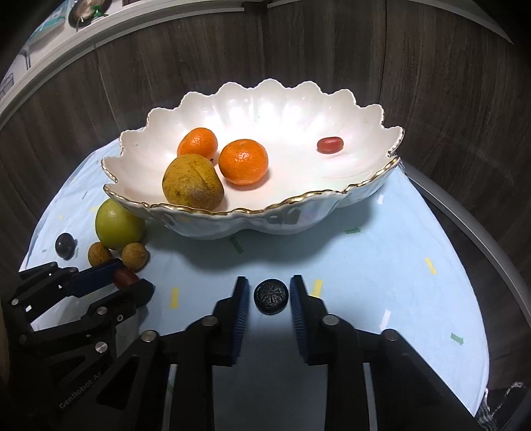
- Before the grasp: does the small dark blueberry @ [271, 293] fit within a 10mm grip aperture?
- No
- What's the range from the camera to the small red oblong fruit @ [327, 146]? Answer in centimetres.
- 20.8cm
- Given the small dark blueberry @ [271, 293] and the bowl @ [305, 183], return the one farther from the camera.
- The bowl
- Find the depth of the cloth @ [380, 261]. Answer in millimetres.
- 132mm
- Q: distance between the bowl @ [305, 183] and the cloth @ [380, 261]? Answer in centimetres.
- 9.7cm
